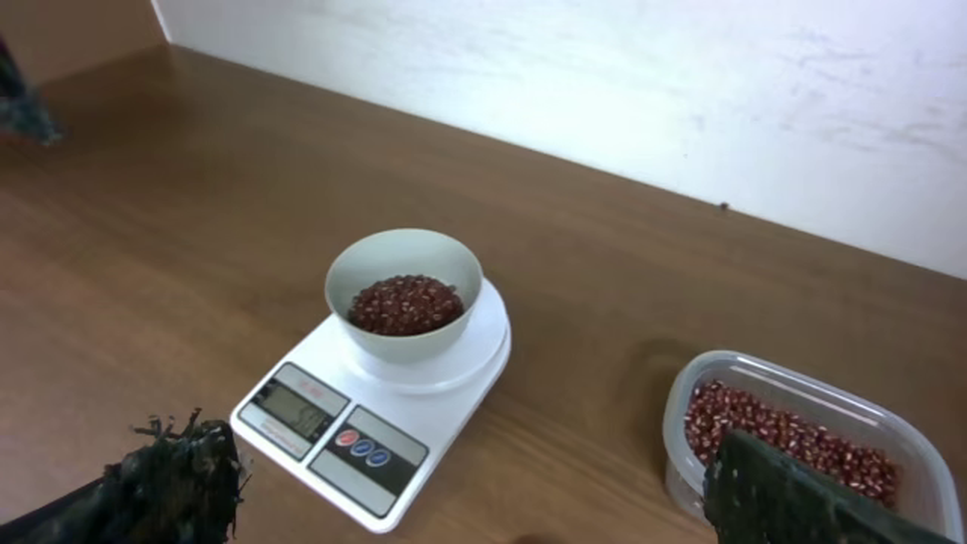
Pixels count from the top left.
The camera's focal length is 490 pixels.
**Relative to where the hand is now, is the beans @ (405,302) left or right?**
Left.

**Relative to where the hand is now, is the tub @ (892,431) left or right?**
Right.

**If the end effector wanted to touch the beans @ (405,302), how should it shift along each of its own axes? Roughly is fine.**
Left: 6 cm, down: 12 cm, forward: 29 cm.

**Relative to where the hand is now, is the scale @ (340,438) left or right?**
Left.

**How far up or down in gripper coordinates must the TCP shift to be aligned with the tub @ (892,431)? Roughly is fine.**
Down: 16 cm.

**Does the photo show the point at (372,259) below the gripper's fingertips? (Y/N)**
N.

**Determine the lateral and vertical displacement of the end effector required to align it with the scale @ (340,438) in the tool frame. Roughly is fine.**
Left: 10 cm, down: 19 cm.

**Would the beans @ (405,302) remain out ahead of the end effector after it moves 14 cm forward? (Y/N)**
Y.

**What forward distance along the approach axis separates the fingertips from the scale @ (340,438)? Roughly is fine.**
Roughly 20 cm.

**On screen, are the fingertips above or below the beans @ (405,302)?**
Below.

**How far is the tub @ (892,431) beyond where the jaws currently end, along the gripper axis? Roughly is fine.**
Roughly 18 cm.

